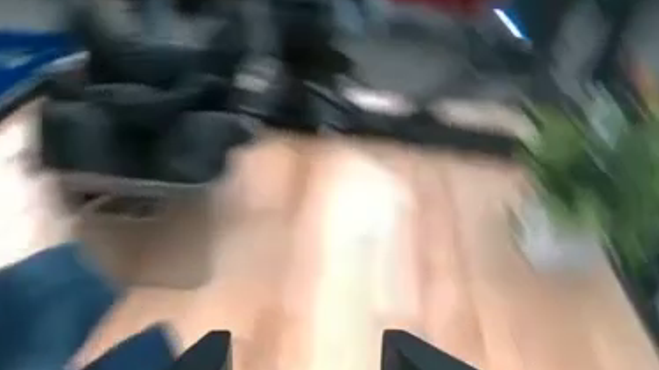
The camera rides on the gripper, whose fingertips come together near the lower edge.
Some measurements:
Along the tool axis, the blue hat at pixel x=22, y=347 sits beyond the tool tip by 12 centimeters.
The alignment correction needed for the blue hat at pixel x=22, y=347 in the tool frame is 11 centimeters left and 6 centimeters down.
